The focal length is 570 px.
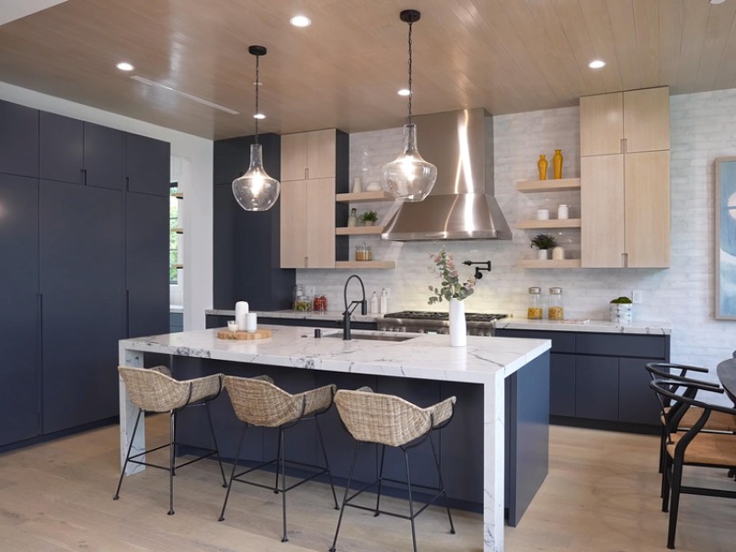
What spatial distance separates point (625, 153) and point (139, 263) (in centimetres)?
439

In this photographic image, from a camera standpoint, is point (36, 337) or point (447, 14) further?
point (36, 337)

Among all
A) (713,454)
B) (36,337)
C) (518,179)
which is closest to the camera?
(713,454)

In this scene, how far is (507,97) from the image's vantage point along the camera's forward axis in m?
4.98

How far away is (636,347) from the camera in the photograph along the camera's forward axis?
175 inches

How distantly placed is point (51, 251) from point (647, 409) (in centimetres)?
488

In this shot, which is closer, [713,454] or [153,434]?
[713,454]

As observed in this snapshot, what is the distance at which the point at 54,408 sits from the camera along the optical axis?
464 centimetres

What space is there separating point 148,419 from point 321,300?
7.00 ft

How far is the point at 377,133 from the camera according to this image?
20.5ft

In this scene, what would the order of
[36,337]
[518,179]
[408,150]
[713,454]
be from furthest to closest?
[518,179], [36,337], [408,150], [713,454]

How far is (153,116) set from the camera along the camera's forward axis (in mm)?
5780

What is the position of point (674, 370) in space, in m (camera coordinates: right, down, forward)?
(2.72, 0.83, 4.91)

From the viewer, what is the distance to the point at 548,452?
3956 mm

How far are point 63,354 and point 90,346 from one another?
0.23 meters

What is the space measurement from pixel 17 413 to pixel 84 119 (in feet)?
8.88

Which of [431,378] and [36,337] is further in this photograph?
[36,337]

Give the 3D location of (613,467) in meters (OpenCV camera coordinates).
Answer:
(1.65, 1.29, 3.75)

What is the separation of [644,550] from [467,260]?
3.47 metres

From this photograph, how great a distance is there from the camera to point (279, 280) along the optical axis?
6469mm

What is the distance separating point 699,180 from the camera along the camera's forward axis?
4.77 m

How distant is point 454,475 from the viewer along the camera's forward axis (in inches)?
121

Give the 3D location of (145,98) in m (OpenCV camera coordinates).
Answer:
(-1.98, -1.58, 5.20)
